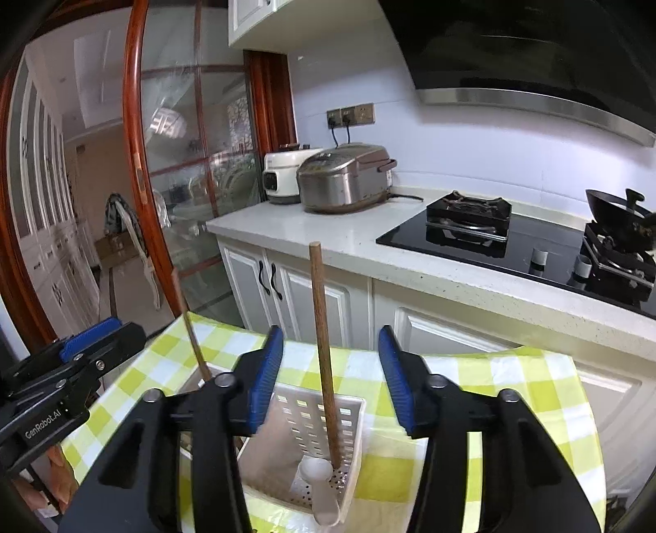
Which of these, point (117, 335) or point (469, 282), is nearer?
point (117, 335)

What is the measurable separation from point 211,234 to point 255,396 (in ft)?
4.119

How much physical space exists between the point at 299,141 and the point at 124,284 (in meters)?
3.020

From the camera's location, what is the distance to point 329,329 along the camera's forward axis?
706 millimetres

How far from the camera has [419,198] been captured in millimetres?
865

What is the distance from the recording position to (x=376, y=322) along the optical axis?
1.877 feet

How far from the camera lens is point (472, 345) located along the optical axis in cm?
41.6

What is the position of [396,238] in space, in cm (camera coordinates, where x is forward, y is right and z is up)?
(53.4, 14.4, 7.0)

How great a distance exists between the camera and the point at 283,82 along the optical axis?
3.478ft

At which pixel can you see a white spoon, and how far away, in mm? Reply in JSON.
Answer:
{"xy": [322, 488], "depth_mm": 193}

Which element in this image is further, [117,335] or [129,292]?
[129,292]

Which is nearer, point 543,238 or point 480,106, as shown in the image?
point 543,238

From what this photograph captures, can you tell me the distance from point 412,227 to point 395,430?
0.466 meters

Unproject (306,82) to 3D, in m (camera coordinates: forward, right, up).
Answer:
(1.023, -0.121, 0.961)

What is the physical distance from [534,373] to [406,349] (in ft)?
0.994

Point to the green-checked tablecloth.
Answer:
(550,406)

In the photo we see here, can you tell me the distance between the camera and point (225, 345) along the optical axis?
42.7 cm

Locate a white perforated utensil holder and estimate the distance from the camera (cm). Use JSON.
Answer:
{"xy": [320, 427], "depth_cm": 18.4}

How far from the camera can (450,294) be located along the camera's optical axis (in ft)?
1.260

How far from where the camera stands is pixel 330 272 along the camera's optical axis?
1.974 feet
